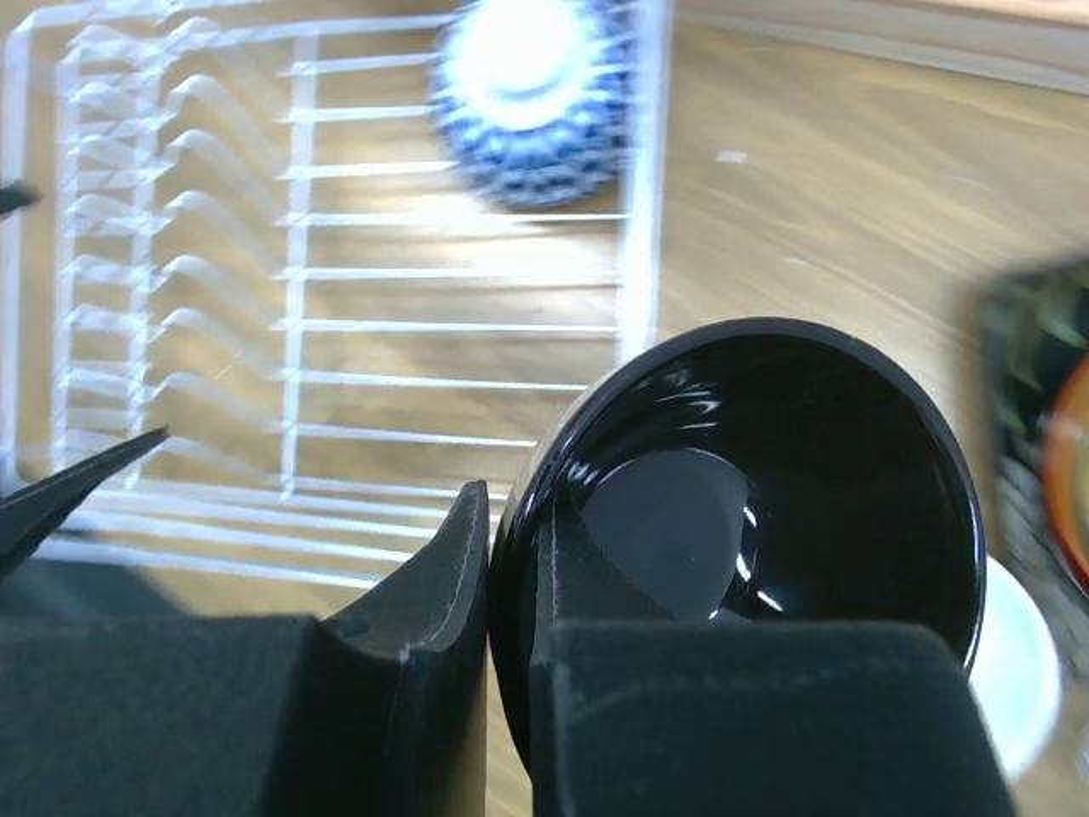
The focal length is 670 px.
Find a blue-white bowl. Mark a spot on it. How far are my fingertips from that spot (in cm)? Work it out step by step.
Where the fingertips would meet: at (521, 500), depth ≈ 14.9 cm
Blue-white bowl: at (531, 72), depth ≈ 29.9 cm
Forward = object depth - fingertip depth = 29.9 - 14.9 = 15.0 cm
Right of the fingertips ≈ -0.2 cm
Down from the fingertips ≈ -17.2 cm
Straight-line distance = √(forward² + right² + down²) = √(15.0² + (-0.2)² + (-17.2)²) = 22.8 cm
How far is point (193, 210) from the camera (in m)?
0.428
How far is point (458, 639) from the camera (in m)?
0.071
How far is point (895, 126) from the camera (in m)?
0.334
